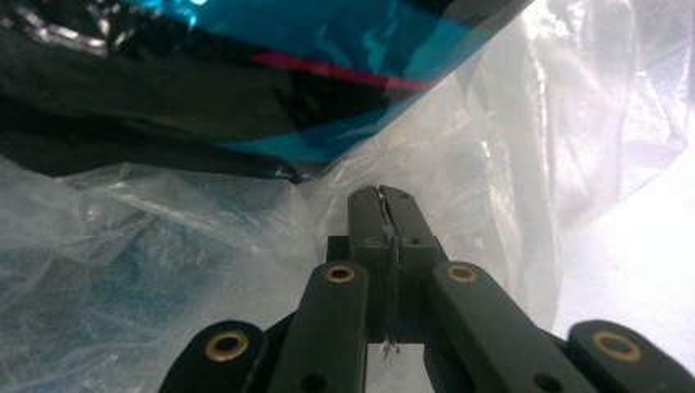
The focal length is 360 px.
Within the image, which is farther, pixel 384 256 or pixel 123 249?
pixel 123 249

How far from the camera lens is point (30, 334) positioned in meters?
0.101

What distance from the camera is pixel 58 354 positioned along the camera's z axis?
0.100m

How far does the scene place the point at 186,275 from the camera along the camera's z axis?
0.125 metres

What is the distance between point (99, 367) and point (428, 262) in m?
0.099

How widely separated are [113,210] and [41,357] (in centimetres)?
4.5

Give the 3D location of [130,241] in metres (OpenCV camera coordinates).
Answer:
(-0.073, 0.015, 0.120)

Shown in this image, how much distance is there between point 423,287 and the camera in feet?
0.245

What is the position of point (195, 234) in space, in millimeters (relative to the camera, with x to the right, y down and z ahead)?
(-53, 14, 126)

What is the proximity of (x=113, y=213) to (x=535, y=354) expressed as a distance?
0.409 ft

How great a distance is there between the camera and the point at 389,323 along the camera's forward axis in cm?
8.0

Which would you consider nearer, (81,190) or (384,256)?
(384,256)

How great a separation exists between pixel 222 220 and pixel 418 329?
0.081 metres

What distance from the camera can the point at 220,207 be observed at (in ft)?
0.428

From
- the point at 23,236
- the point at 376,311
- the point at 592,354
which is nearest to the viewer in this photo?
the point at 592,354

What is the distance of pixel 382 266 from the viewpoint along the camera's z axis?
0.263 ft

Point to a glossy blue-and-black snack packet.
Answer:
[246, 74]

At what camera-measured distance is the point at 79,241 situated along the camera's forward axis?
0.113 metres
